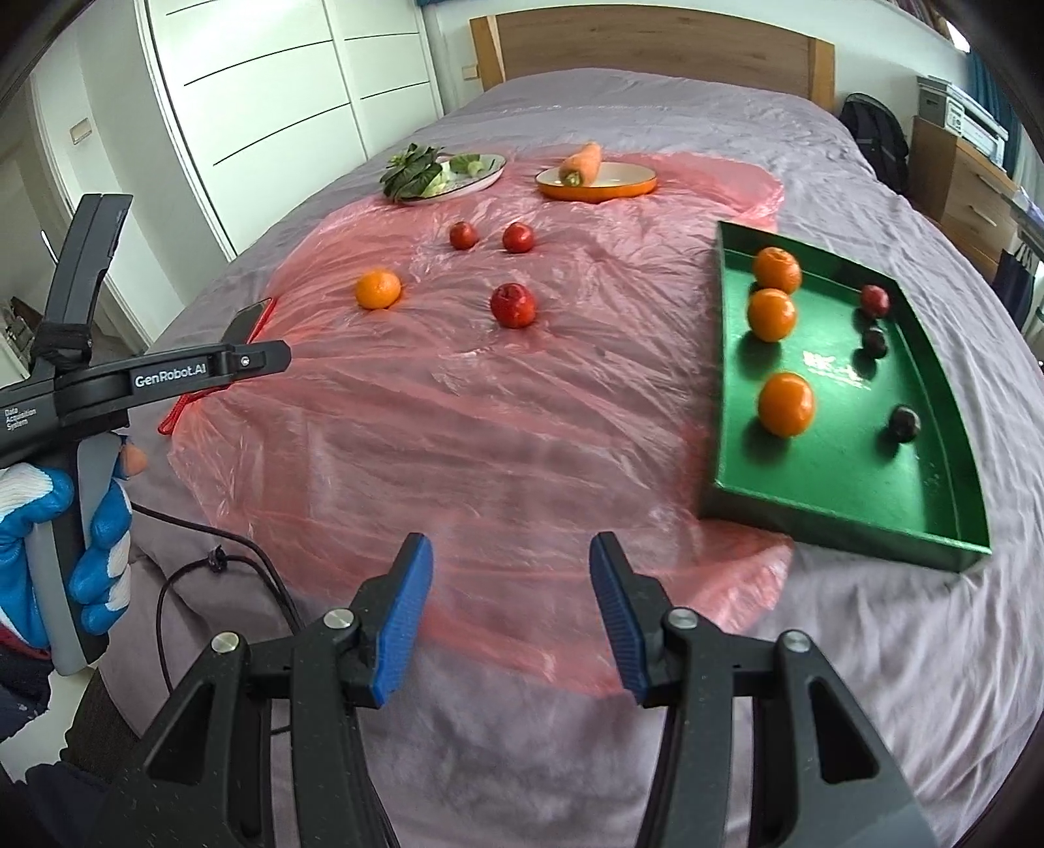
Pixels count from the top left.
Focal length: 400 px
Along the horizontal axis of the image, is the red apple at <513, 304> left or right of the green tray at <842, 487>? left
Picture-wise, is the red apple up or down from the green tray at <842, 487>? up
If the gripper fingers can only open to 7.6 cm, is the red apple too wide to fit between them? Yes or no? no
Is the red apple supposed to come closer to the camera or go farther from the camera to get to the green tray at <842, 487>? closer
